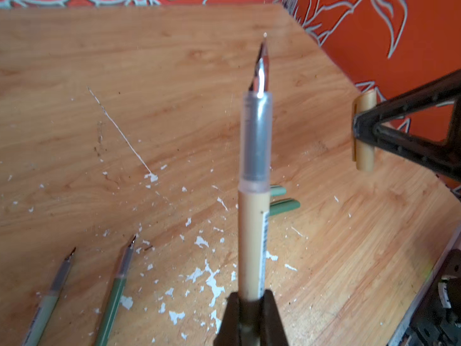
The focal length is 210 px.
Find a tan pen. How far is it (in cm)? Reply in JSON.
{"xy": [255, 122], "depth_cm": 7.2}
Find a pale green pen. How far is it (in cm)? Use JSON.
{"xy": [50, 299], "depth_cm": 20.1}
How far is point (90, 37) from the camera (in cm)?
36.7
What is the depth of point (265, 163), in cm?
7.6
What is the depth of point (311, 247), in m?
0.316
